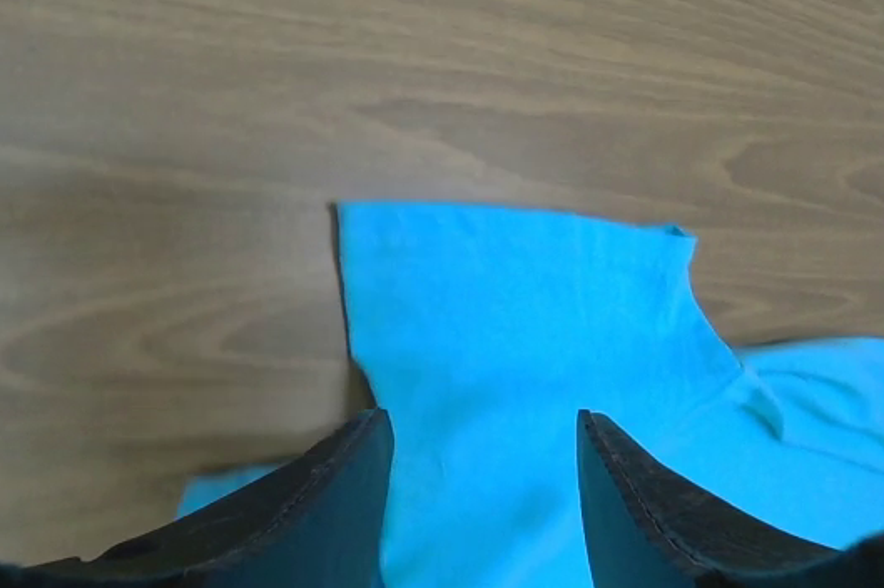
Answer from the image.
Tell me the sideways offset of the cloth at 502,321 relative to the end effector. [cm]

That's 0.3cm right.

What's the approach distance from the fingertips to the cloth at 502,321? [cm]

9.1cm from the fingertips.

